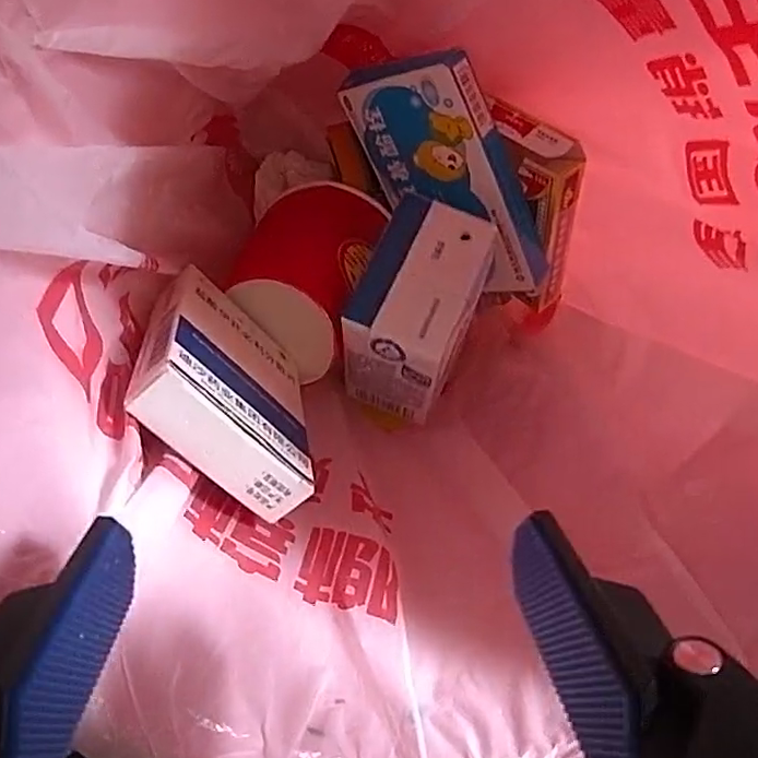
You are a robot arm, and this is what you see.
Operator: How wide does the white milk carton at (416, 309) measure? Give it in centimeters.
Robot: I'd say 4.4 cm.
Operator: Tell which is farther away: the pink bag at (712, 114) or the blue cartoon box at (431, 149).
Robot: The blue cartoon box is more distant.
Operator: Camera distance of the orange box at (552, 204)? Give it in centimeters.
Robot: The depth is 26.3 cm.
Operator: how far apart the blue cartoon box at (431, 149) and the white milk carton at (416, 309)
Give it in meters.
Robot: ~0.071 m
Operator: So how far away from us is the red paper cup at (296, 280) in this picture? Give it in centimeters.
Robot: 25.4 cm.
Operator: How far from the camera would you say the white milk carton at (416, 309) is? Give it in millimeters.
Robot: 246 mm.
